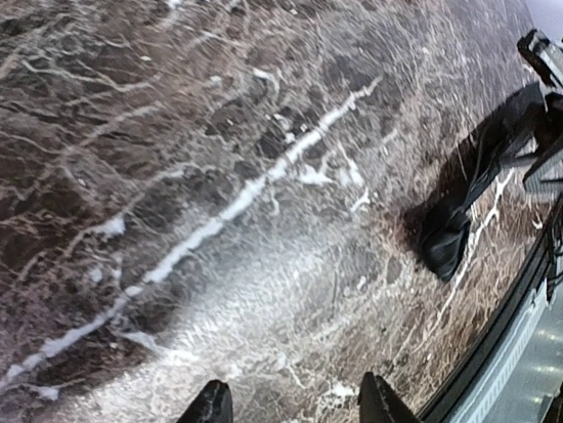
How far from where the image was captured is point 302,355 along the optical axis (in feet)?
0.55

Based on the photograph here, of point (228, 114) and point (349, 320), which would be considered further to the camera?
point (349, 320)

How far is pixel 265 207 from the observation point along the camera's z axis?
15.7 centimetres

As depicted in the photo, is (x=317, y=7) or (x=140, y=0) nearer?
(x=140, y=0)

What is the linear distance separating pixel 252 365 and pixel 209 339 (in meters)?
0.03

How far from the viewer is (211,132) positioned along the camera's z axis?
143mm

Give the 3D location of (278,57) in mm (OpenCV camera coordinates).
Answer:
(-1, -75, 162)

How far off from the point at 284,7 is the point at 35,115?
0.13 metres

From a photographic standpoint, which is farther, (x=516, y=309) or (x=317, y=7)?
(x=516, y=309)

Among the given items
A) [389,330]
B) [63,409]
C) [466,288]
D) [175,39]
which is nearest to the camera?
[63,409]

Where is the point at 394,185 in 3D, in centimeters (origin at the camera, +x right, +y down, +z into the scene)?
(6.9, -1.6, 20.8)

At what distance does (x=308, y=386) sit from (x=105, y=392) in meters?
0.10

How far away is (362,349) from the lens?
0.631ft

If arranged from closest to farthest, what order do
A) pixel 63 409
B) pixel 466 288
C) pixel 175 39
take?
pixel 63 409 < pixel 175 39 < pixel 466 288

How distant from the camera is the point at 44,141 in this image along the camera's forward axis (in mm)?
106

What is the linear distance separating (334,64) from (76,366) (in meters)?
0.19

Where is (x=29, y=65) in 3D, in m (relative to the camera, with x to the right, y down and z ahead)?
(-0.095, -0.054, 0.100)

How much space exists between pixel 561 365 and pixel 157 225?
888 millimetres

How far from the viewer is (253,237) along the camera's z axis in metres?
0.15

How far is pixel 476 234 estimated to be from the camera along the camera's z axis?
27.2 centimetres

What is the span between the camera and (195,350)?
0.14 metres

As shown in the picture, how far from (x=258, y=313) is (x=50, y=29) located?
15.0cm

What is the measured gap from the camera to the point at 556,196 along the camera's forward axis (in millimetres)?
462
